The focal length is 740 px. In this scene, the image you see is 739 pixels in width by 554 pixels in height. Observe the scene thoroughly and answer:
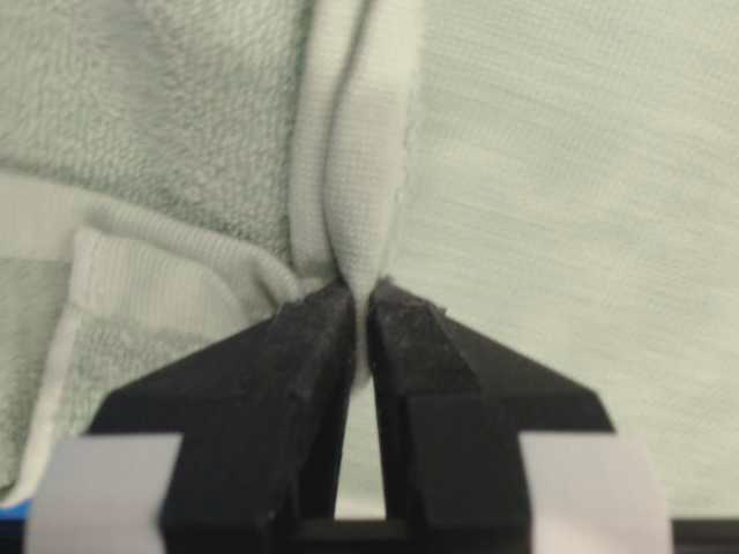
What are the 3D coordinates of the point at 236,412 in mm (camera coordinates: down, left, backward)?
(15, 13, -80)

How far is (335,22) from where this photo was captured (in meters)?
0.141

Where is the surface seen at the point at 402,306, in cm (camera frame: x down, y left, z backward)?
(0.6, -0.8, -13.5)

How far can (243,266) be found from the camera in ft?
0.504

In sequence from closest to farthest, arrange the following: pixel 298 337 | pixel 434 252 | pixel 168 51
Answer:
1. pixel 298 337
2. pixel 168 51
3. pixel 434 252

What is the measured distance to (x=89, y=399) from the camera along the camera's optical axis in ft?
0.521

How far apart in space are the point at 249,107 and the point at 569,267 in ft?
0.284

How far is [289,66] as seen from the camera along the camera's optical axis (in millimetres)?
145

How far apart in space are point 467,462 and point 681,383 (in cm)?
14.3

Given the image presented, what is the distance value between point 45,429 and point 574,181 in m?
0.131

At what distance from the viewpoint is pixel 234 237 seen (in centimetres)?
15.6

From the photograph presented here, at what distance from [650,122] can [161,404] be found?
0.425 ft

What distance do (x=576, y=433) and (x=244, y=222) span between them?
0.095 m

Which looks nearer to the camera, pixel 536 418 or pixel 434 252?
pixel 536 418

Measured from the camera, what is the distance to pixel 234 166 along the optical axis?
150 millimetres

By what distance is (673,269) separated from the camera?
0.594 feet

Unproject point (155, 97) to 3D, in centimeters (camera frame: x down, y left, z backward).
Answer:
(-3.5, 4.0, -14.7)

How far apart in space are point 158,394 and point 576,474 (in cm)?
4.7

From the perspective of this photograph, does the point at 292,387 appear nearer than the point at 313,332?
Yes

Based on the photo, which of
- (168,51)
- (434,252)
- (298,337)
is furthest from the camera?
(434,252)

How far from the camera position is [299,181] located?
14.8 cm

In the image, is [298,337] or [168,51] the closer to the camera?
[298,337]

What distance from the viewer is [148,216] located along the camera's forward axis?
0.151 metres
